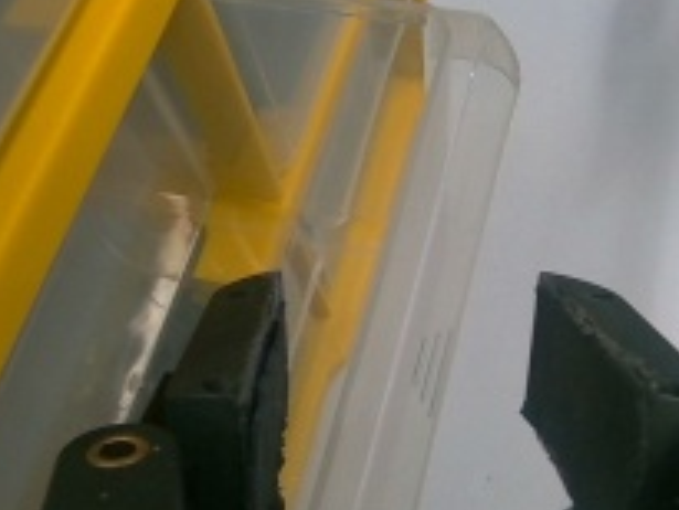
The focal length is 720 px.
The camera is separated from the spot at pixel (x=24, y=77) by 11 cm.
